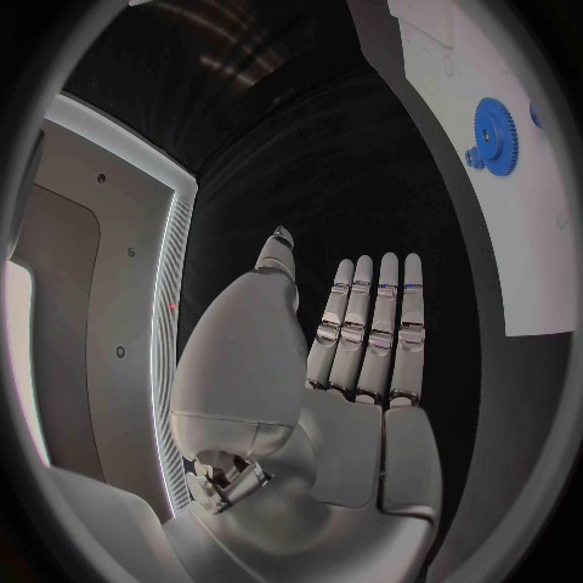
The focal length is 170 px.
Query: Compute the depth of point (347, 114) in camera coordinates. Answer in mm.
Result: 579
Query: 300mm: is point (303, 265) farther than that from the camera?
Result: Yes.
Query: Judging from the image, how far is point (211, 243) from point (341, 255)? Answer in mm.
Result: 831
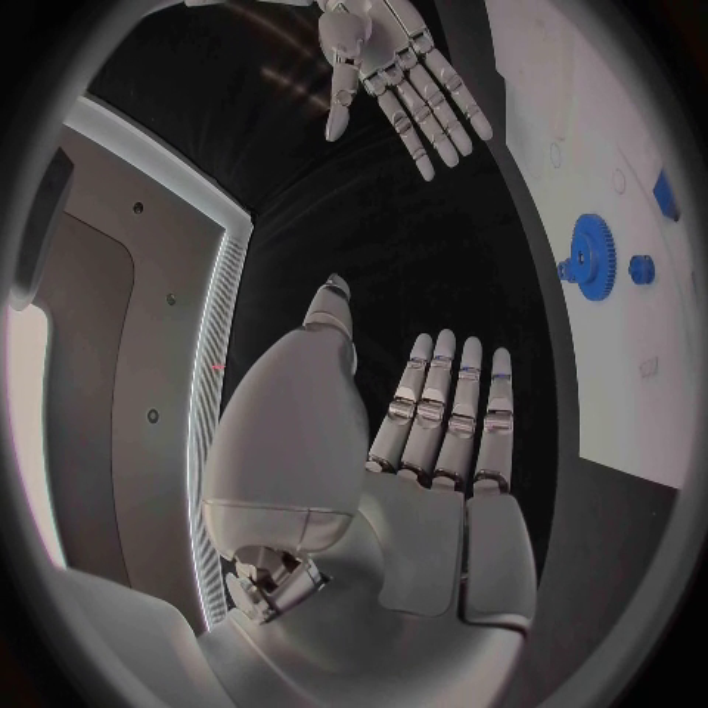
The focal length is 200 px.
Query: Compute the depth of point (238, 311) in camera coordinates. Answer in mm.
Result: 1229
Query: 500mm: is point (270, 328) farther than that from the camera?
Result: Yes.
Query: Judging from the image, how far is point (298, 266) from point (251, 326)? Answer in mm.
Result: 419
